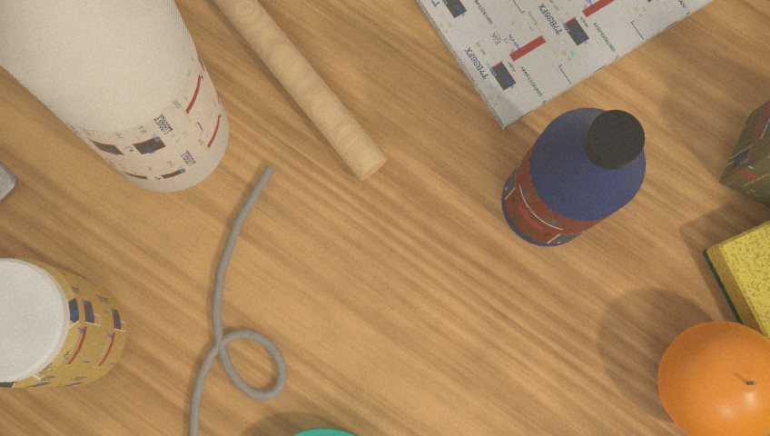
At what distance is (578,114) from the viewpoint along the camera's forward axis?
20.26 inches

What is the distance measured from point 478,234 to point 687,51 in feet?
0.697

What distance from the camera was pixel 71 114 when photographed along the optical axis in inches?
17.81

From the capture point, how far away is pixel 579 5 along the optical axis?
658 millimetres

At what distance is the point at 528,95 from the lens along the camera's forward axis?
0.644 meters

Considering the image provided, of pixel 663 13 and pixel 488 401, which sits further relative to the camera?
pixel 663 13

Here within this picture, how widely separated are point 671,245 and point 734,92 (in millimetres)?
128

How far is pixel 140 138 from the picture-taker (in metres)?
0.499

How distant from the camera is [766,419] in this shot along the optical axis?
55.0 centimetres

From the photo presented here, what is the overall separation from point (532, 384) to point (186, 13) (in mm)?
367

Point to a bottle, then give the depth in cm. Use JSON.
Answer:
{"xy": [575, 175], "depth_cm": 49.8}

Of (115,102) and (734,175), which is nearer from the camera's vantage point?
(115,102)

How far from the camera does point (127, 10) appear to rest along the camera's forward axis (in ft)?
1.292

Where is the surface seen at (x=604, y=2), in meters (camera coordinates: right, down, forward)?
(0.163, -0.160, 0.659)

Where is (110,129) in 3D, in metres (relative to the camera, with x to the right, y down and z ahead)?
(-0.147, -0.047, 0.475)

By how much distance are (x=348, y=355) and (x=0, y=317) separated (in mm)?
231

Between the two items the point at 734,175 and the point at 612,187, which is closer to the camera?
the point at 612,187

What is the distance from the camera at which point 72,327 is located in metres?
0.495
